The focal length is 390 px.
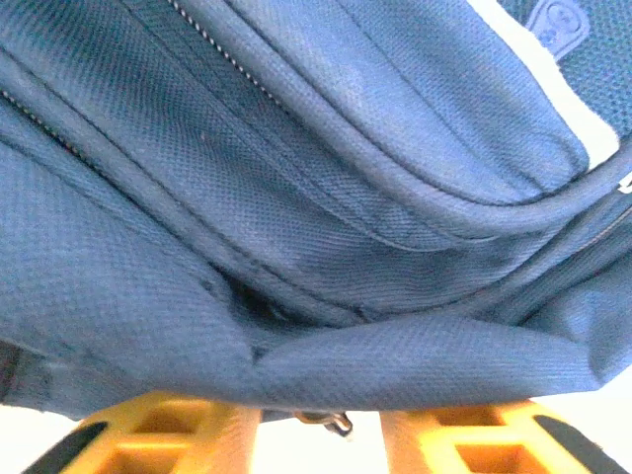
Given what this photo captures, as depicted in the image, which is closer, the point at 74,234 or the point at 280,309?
the point at 74,234

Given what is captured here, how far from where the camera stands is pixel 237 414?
0.071 metres

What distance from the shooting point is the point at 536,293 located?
0.315ft

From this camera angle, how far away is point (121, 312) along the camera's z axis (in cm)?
6.2

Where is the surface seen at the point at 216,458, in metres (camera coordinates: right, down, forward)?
(-0.015, 0.034, 0.058)

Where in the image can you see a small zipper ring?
[334,423]

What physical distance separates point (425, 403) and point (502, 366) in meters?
0.015

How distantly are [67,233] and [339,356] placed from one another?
0.049m

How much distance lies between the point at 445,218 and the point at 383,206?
0.045 feet

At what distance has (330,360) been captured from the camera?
66 mm

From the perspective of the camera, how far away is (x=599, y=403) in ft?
0.485

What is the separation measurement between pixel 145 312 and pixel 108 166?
3.6 cm

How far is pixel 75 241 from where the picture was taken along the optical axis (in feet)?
0.202

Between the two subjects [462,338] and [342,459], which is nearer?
[462,338]

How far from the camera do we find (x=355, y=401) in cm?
6.4

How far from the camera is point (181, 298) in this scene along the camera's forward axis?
0.220ft

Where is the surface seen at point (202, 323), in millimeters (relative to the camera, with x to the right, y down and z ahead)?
(-19, 15, 66)

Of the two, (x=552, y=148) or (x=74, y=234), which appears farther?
(x=552, y=148)
